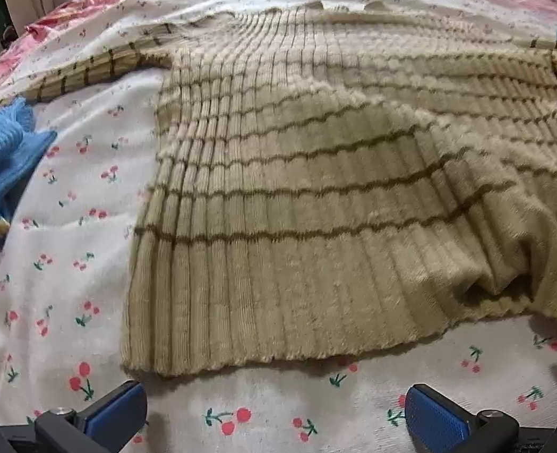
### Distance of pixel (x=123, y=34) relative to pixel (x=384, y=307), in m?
0.518 metres

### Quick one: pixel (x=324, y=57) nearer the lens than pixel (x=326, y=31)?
yes

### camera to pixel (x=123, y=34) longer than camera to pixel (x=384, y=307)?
yes

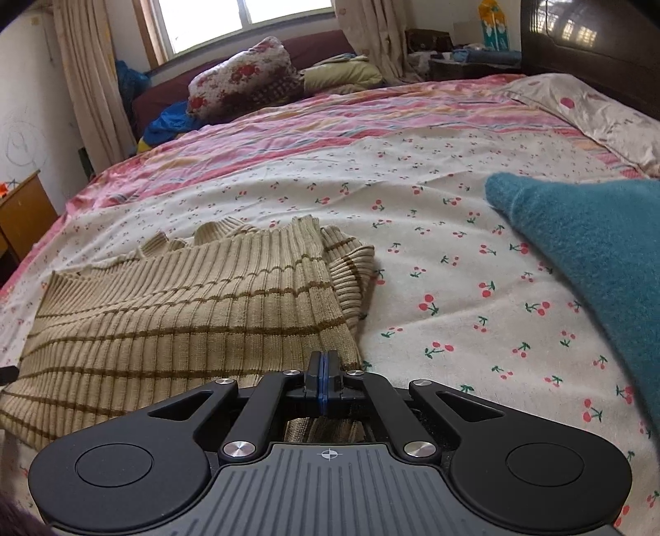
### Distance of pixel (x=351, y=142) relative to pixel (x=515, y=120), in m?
0.375 metres

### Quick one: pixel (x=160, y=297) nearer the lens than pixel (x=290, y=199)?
yes

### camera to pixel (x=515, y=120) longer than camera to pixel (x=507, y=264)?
yes

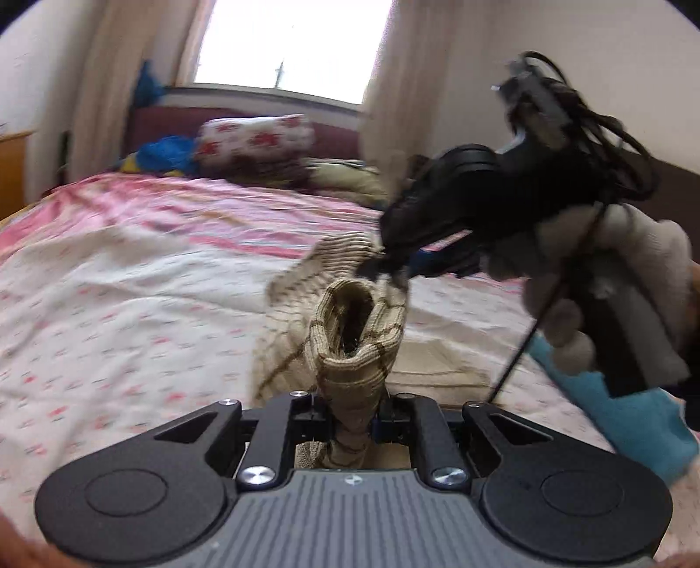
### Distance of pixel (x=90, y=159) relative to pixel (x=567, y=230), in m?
2.318 metres

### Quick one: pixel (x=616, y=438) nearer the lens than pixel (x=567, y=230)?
no

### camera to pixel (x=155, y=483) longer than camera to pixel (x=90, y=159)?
no

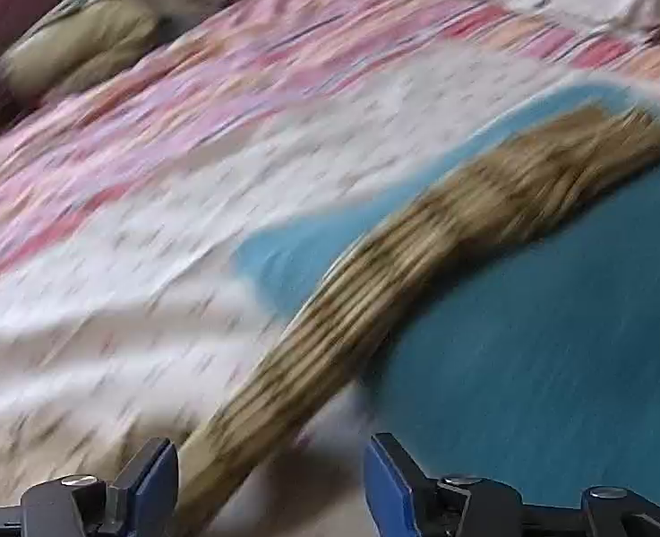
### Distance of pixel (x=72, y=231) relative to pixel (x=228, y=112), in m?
0.216 metres

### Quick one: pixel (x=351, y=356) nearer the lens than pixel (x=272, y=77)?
yes

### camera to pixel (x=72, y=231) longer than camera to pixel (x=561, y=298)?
yes

